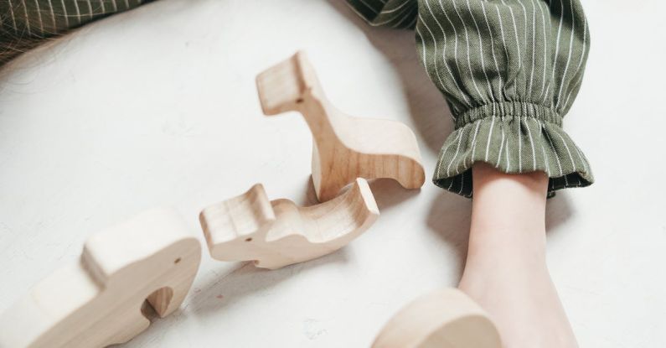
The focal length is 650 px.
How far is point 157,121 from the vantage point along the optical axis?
1.61 ft

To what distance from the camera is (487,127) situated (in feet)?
1.46

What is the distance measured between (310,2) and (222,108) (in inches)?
5.2

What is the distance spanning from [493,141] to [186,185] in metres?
0.22

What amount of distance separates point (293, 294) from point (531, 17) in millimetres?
262

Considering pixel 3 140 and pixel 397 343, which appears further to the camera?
pixel 3 140

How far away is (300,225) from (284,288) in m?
0.05

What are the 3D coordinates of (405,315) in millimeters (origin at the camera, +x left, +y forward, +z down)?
(-35, 306, 67)

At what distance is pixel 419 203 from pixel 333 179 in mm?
71

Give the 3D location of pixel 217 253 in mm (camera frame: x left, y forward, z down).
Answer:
(69, 383, 47)

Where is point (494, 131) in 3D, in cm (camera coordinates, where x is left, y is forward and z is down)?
(-11, 44, -3)

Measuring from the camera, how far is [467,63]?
47cm

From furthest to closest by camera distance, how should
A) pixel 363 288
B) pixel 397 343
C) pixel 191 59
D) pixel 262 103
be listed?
pixel 191 59
pixel 363 288
pixel 262 103
pixel 397 343

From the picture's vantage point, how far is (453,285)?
0.44 metres

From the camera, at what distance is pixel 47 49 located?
52 cm

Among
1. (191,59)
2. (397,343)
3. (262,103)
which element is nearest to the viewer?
(397,343)

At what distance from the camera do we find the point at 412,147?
455mm

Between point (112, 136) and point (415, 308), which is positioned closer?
point (415, 308)

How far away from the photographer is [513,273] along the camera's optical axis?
1.35ft

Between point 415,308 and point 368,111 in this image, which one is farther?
point 368,111

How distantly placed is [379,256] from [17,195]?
0.26 m

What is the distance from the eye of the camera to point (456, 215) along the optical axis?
468mm

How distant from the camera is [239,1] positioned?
0.56 metres
